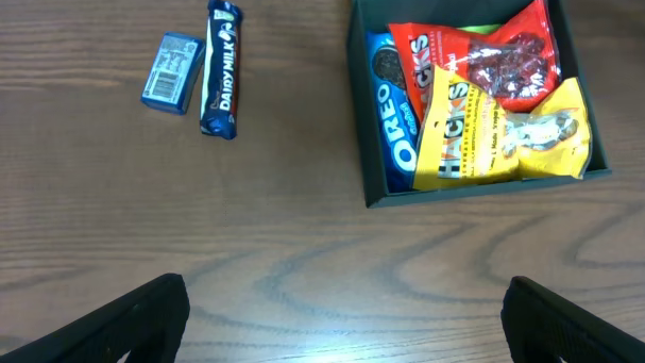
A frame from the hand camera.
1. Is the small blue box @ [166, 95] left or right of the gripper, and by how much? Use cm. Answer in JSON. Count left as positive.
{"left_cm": 17.0}
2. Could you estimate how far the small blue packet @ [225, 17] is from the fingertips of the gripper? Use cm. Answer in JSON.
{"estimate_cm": 34.2}
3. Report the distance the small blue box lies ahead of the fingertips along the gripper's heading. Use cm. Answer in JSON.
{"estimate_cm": 25.9}
